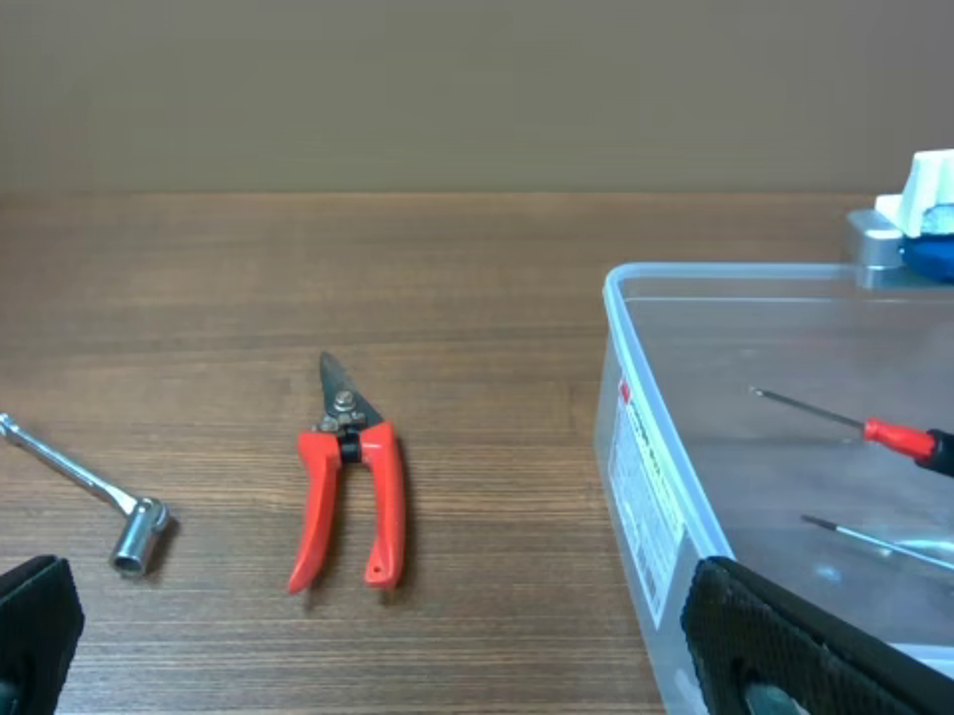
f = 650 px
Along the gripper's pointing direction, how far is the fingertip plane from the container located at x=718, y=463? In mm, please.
200 millimetres
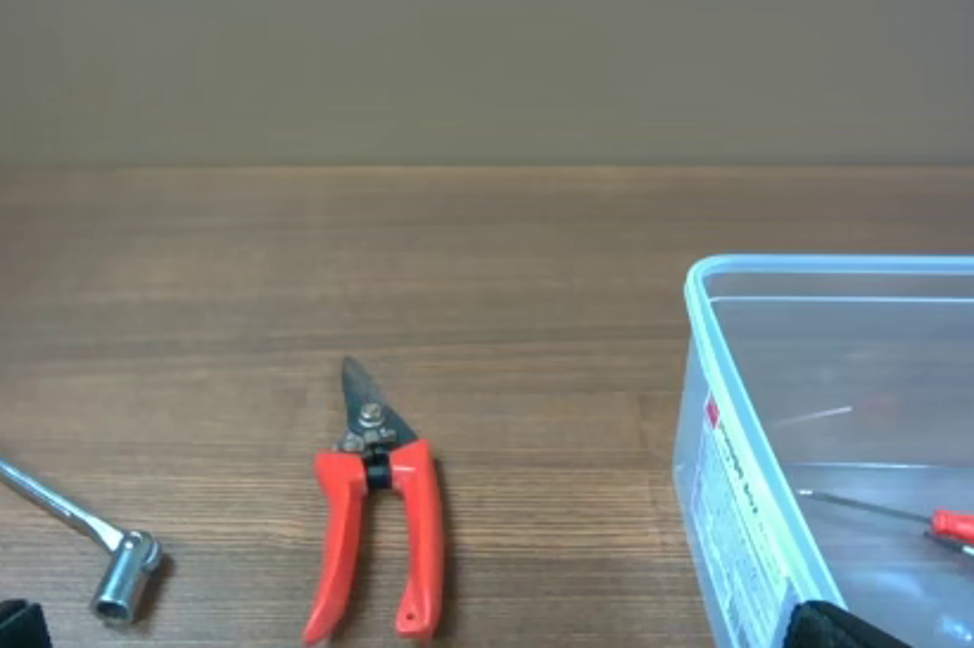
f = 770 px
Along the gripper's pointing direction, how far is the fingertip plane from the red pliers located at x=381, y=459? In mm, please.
215 millimetres
